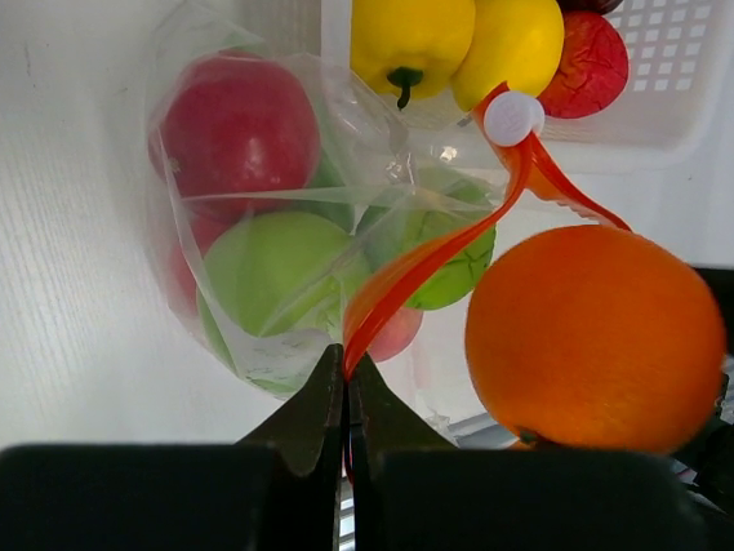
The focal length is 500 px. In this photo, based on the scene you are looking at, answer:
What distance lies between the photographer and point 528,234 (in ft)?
1.39

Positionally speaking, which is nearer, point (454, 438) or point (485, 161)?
point (485, 161)

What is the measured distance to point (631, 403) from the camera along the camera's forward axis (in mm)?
128

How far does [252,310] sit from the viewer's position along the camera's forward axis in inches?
7.99

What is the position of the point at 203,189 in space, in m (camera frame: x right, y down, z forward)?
(-0.068, -0.036, 0.207)

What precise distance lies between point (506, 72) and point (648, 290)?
7.40 inches

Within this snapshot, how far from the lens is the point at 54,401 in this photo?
0.31m

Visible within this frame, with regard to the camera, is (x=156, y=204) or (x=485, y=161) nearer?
(x=485, y=161)

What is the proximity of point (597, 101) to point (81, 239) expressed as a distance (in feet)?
1.10

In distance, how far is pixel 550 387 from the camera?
135mm

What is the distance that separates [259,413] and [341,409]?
29.8 centimetres

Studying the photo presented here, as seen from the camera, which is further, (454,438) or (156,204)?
(454,438)

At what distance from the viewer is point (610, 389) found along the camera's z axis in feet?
0.42

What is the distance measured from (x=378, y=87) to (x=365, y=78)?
0.039 feet

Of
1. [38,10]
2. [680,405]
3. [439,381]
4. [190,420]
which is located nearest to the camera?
[680,405]

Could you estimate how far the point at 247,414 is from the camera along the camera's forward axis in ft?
1.21

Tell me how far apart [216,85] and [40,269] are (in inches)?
6.80

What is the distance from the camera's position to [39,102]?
10.50 inches

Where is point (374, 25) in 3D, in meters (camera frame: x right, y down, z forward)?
(0.004, -0.128, 0.259)

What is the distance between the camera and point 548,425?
0.14m

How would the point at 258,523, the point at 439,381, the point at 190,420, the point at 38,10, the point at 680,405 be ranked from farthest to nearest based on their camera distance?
the point at 439,381 > the point at 190,420 > the point at 38,10 > the point at 680,405 > the point at 258,523

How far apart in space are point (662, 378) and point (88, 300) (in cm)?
30.3

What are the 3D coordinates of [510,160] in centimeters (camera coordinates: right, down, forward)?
(4.4, -3.5, 15.6)
